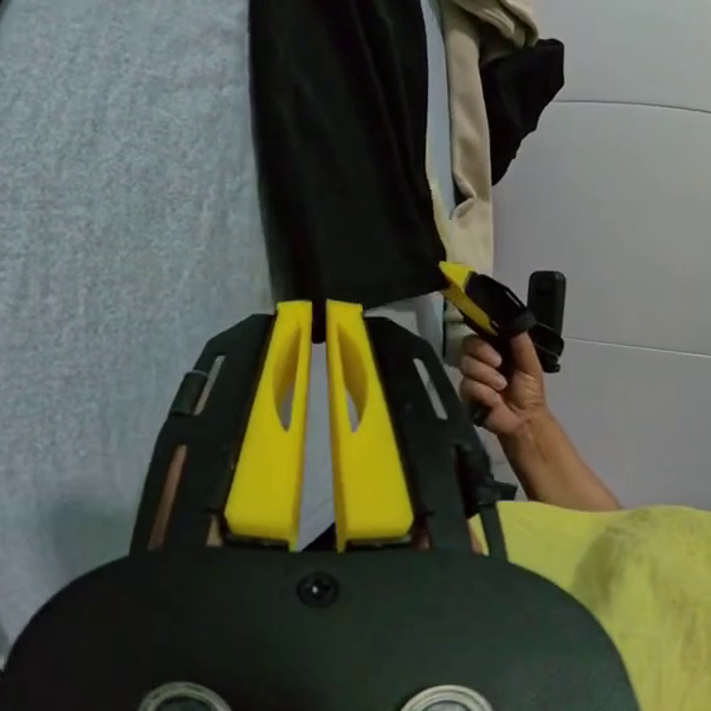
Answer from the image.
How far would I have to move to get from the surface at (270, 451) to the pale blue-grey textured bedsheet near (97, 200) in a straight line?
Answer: around 11 centimetres
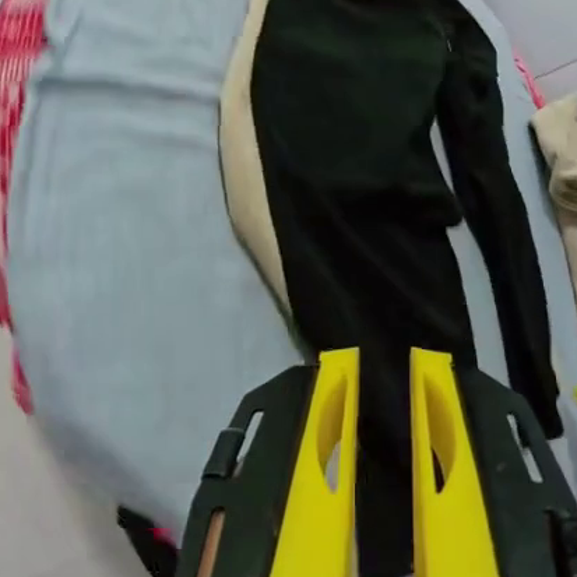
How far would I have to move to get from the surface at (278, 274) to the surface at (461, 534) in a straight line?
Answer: around 18 centimetres
